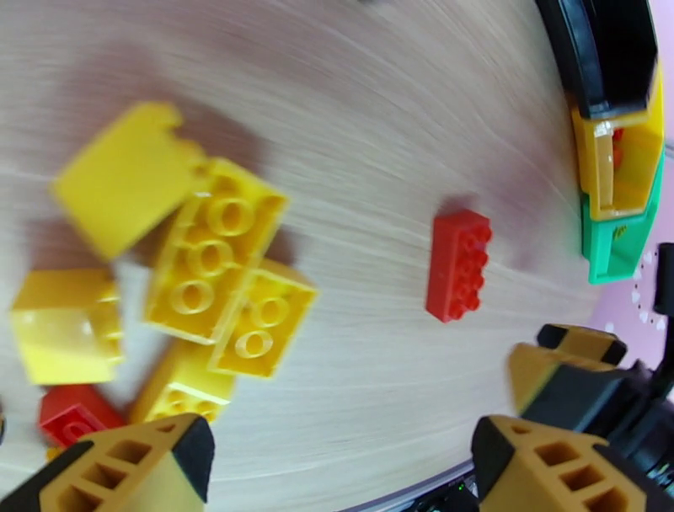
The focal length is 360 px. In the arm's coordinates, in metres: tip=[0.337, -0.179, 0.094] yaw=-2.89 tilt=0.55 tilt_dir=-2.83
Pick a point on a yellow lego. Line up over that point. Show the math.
Yellow lego: at (64, 315)
Going straight down, the gripper lands at: (262, 326)
Gap right in the picture ≈ -0.072 m
Gap up in the picture ≈ 0.030 m
Picture right, in the arm's axes = (cos(yaw), sin(yaw)) = (cos(-2.89), sin(-2.89)) = (-0.969, -0.249)
Picture up, in the arm's axes = (-sin(yaw), cos(yaw)) = (0.249, -0.969)
Move = gap right × picture right + gap up × picture up = -0.072 × (-0.969, -0.249) + 0.030 × (0.249, -0.969) = (0.077, -0.011) m
New position = tip + move = (0.337, -0.179) + (0.077, -0.011) = (0.414, -0.190) m
Length of the move = √(0.077² + (-0.011)²) = 0.078 m
Lined up before the move (within 0.02 m)? 0.078 ≥ 0.02, so no
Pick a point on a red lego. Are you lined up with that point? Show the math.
Red lego: at (462, 233)
Going straight down, the gripper lands at: (262, 326)
Gap right in the picture ≈ 0.116 m
Gap up in the picture ≈ 0.017 m
Picture right, in the arm's axes = (cos(yaw), sin(yaw)) = (cos(-2.89), sin(-2.89)) = (-0.969, -0.249)
Picture up, in the arm's axes = (-sin(yaw), cos(yaw)) = (0.249, -0.969)
Move = gap right × picture right + gap up × picture up = 0.116 × (-0.969, -0.249) + 0.017 × (0.249, -0.969) = (-0.108, -0.045) m
New position = tip + move = (0.337, -0.179) + (-0.108, -0.045) = (0.229, -0.224) m
Length of the move = √((-0.108)² + (-0.045)²) = 0.117 m
Lined up (within 0.02 m)? 0.117 ≥ 0.02, so no
